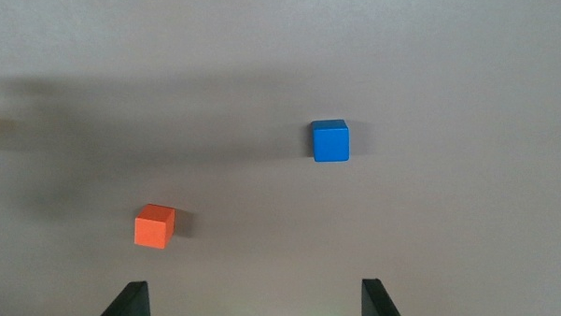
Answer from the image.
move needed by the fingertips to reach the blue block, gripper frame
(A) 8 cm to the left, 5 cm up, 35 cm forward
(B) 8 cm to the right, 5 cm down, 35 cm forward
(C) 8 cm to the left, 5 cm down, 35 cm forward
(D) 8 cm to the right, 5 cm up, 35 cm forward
D
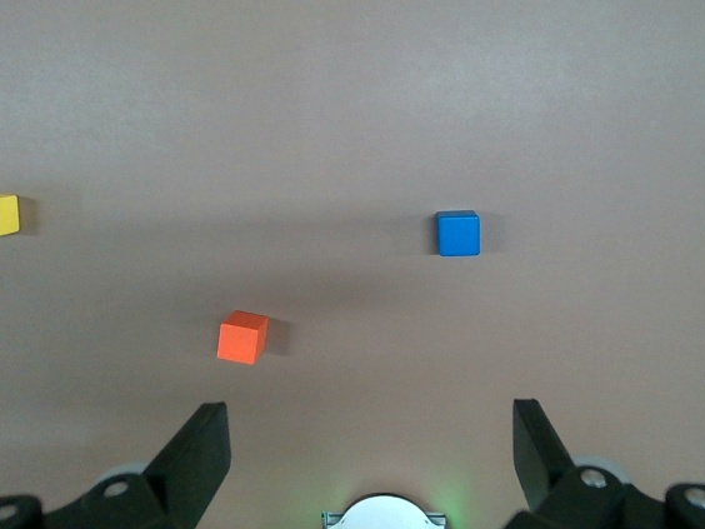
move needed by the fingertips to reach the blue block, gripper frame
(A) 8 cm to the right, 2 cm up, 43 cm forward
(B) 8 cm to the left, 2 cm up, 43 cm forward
A
